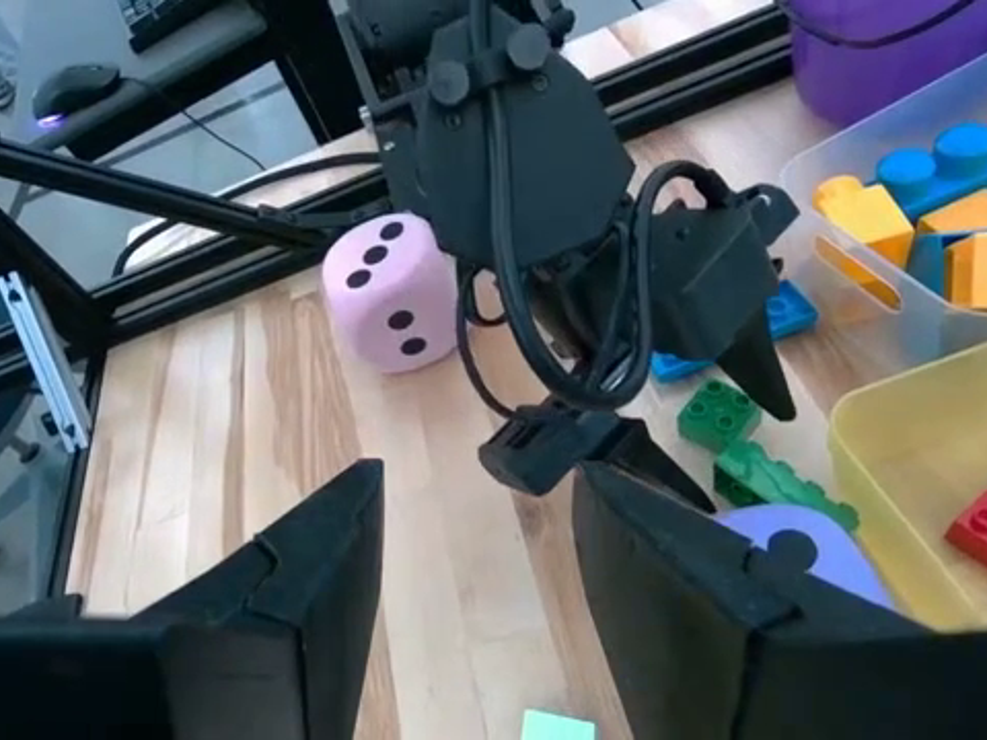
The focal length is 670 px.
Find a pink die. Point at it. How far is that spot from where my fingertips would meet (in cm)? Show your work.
Where the fingertips would meet: at (485, 487), depth ≈ 10.9 cm
Pink die: at (387, 274), depth ≈ 42.0 cm
Forward = object depth - fingertip depth = 42.0 - 10.9 = 31.1 cm
Right of the fingertips ≈ -3.1 cm
Down from the fingertips ≈ -8.1 cm
Straight-line distance = √(forward² + right² + down²) = √(31.1² + (-3.1)² + (-8.1)²) = 32.3 cm
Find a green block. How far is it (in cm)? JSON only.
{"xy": [720, 414], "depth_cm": 35.7}
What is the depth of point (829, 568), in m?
0.245
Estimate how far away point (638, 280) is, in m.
0.236
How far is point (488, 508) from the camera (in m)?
0.393
